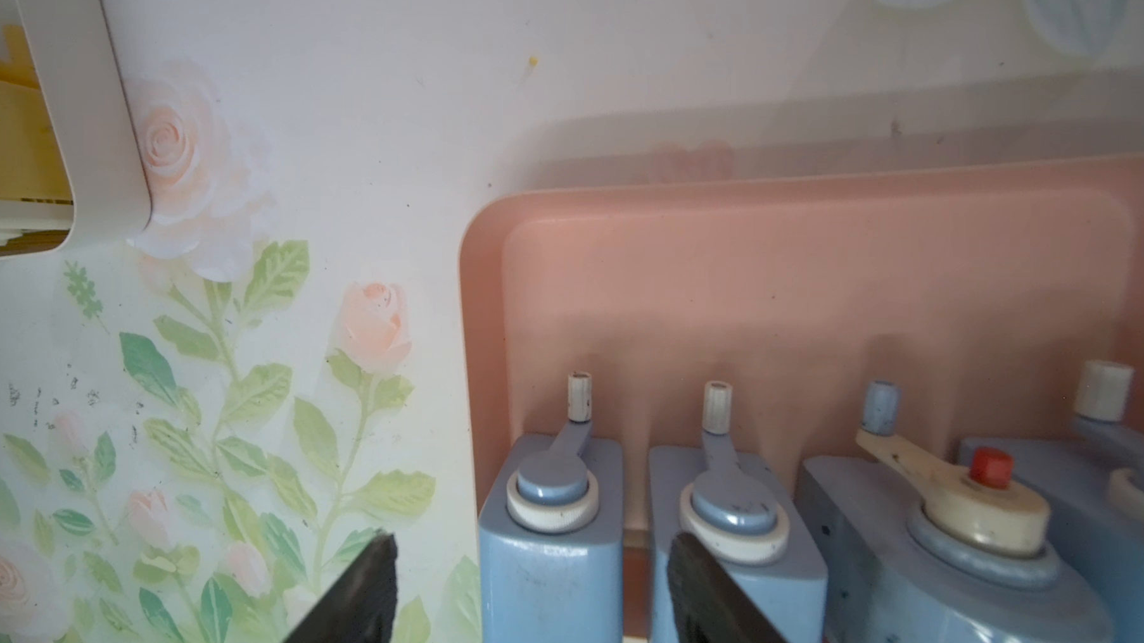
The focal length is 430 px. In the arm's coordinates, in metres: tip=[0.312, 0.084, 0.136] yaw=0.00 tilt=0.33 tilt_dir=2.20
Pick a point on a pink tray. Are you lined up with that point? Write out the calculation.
Pink tray: pixel (955, 283)
Where the gripper would land: (581, 378)
Offset right in the image ≈ 0.152 m
Offset up in the image ≈ 0.045 m
Image right, in the arm's axes = (cos(yaw), sin(yaw)) = (cos(0.00), sin(0.00)) = (1.000, 0.000)
Image up, in the arm's axes = (-sin(yaw), cos(yaw)) = (0.000, 1.000)
Move = offset right · image right + offset up · image up = 0.152 · (1.000, 0.000) + 0.045 · (0.000, 1.000) = (0.152, 0.045) m
Goal = tip + move = (0.312, 0.084) + (0.152, 0.045) = (0.464, 0.129) m
Length of the move = √(0.152² + 0.045²) = 0.159 m
Lined up (within 0.02 m)? 0.159 ≥ 0.02, so no
